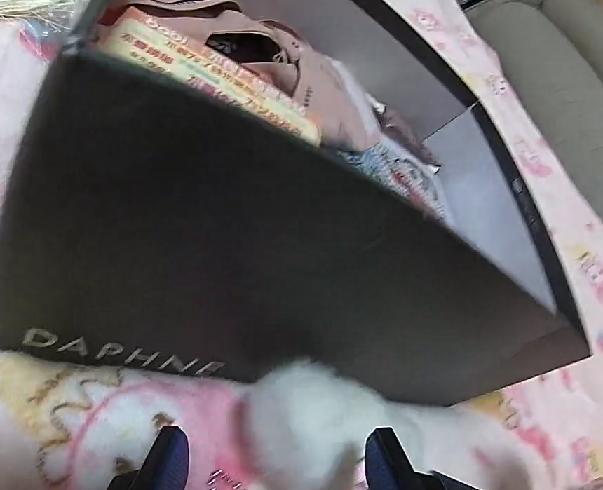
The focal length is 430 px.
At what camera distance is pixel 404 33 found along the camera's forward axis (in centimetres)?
27.8

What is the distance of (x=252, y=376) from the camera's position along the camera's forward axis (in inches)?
5.44

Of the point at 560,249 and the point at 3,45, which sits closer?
the point at 3,45

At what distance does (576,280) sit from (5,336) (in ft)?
1.969

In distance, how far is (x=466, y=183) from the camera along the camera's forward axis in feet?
1.154

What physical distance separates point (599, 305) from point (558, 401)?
203 mm

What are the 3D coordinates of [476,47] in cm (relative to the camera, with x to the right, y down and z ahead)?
(37.8, -44.5, 81.9)

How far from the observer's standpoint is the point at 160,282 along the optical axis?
90mm

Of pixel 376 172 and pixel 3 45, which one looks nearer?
pixel 3 45

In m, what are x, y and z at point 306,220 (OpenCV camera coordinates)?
(0.001, -0.005, 0.083)

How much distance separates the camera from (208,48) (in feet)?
0.556

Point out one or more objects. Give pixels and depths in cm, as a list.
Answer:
- black DAPHNE box (206,235): 8.1 cm
- pale tassel (10,1): 15.7 cm
- white fluffy plush toy (310,431): 12.6 cm

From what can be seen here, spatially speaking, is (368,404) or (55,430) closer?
(55,430)

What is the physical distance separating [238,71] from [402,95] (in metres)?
0.185

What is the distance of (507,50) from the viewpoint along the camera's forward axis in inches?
42.83

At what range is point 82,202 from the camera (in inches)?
2.66

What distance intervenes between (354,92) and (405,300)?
0.182m

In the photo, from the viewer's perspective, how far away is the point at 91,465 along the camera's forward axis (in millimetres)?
93
